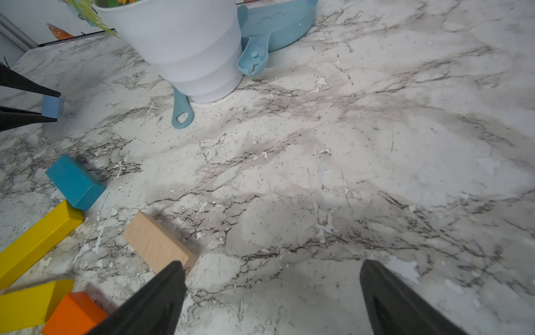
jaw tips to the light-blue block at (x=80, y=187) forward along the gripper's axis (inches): 4.6
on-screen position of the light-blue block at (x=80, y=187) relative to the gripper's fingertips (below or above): above
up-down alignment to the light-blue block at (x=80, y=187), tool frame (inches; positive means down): 1.1
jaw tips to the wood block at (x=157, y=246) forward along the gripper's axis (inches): 2.1
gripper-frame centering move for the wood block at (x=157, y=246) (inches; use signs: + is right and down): (-3.9, 1.7)
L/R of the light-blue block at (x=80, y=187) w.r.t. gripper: left
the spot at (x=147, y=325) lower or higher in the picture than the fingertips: lower
